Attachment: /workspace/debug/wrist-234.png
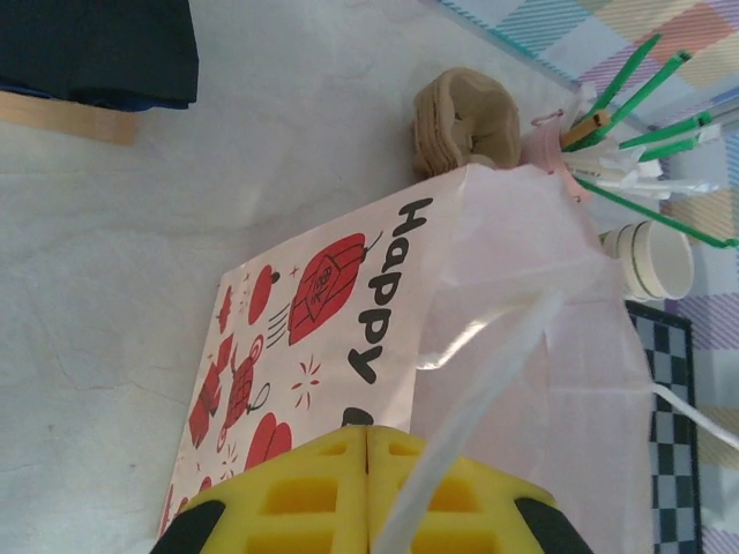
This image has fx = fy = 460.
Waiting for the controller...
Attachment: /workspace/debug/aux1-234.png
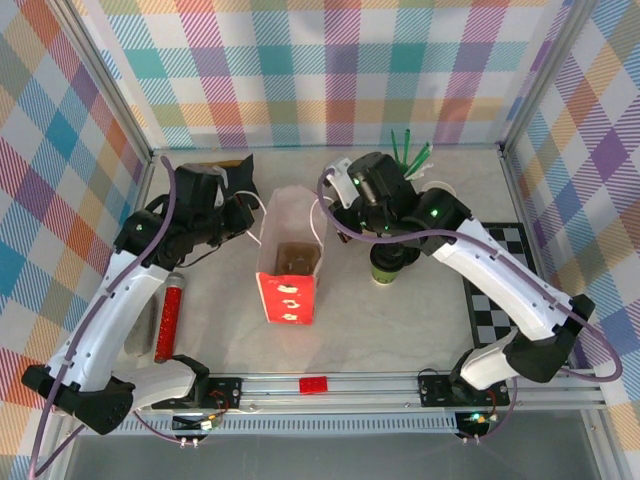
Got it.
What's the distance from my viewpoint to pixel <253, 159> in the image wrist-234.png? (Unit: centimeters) 41
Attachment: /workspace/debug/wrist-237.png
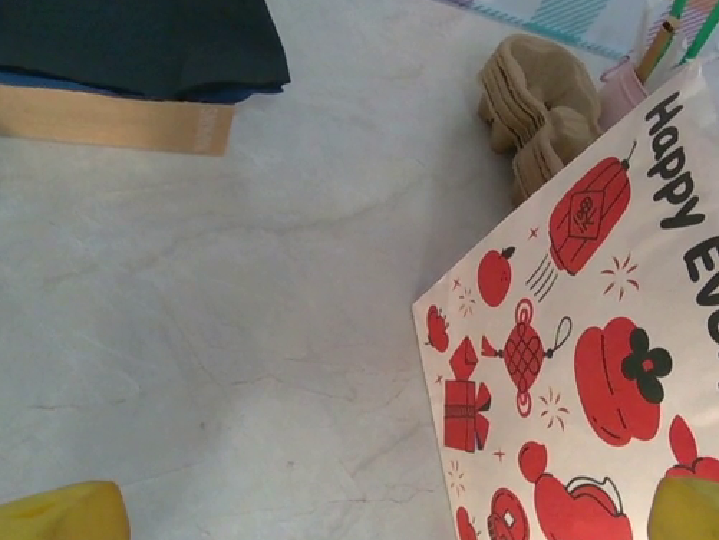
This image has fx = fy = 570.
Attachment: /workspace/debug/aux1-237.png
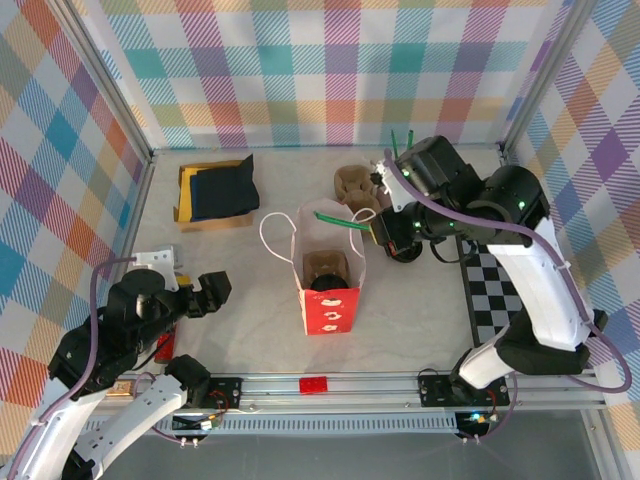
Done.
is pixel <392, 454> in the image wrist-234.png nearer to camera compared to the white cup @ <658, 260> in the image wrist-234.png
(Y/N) Y.
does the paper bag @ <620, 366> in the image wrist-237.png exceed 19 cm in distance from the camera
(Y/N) Y.
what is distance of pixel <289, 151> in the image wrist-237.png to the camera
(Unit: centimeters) 48
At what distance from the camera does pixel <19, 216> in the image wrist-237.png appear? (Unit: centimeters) 37
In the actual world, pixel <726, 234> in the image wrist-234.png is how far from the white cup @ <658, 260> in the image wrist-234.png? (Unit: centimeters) 39
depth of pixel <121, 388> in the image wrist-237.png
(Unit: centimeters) 35
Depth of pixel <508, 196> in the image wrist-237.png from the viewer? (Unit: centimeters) 56
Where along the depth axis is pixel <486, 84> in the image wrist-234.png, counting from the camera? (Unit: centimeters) 46
